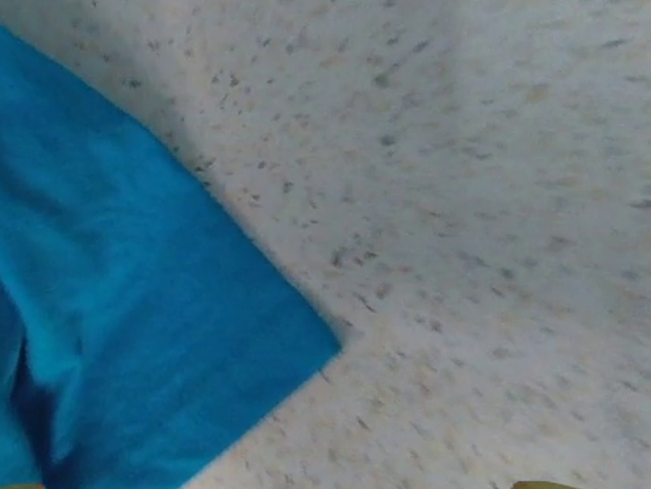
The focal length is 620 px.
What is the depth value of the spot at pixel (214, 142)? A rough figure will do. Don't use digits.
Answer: eighteen centimetres
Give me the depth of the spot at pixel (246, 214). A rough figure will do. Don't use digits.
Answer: eighteen centimetres
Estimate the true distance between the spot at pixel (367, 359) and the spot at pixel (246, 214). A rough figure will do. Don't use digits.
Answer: five centimetres
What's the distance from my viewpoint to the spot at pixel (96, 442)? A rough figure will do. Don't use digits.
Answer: seventeen centimetres
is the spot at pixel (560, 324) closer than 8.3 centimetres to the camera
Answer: no
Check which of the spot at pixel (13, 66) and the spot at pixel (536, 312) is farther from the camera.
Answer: the spot at pixel (536, 312)
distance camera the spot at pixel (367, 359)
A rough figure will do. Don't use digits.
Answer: eighteen centimetres
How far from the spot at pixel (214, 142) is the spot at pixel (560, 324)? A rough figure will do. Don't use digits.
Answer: eleven centimetres
